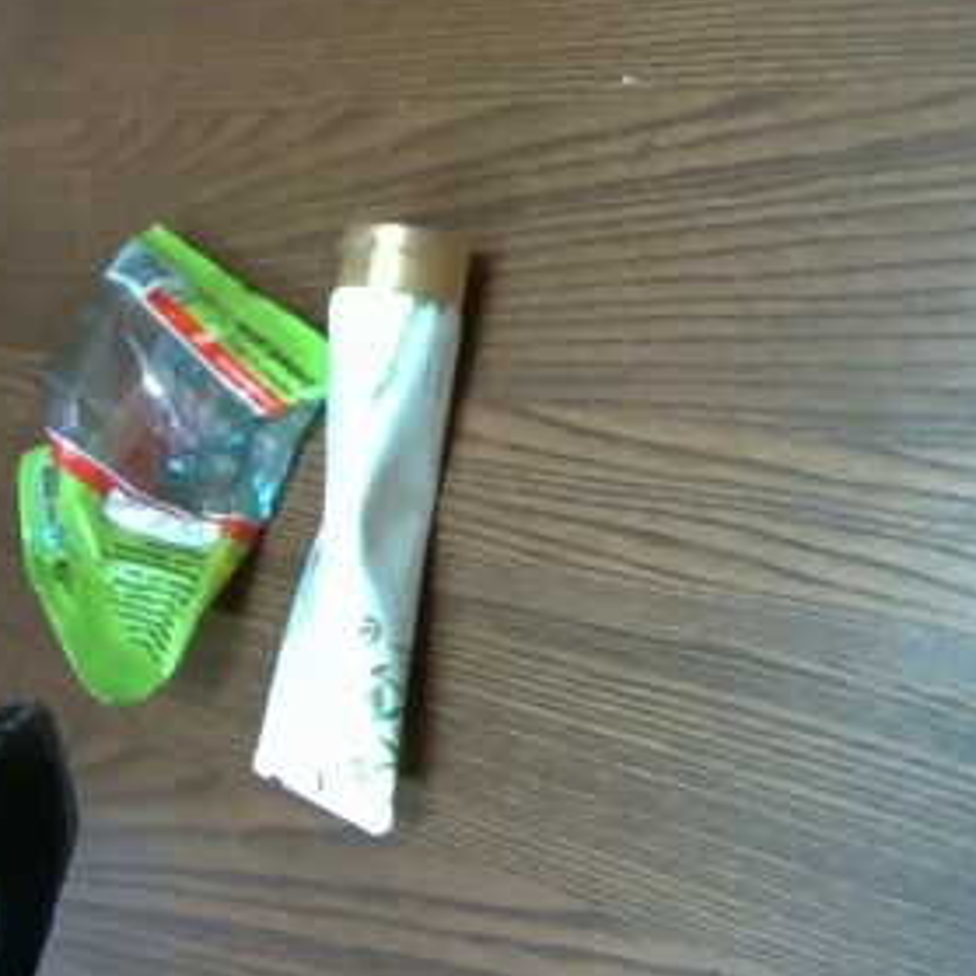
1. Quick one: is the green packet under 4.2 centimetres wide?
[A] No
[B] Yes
A
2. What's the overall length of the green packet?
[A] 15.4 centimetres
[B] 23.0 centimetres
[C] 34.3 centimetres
A
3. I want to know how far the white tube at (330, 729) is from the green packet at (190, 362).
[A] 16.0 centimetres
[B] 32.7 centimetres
A
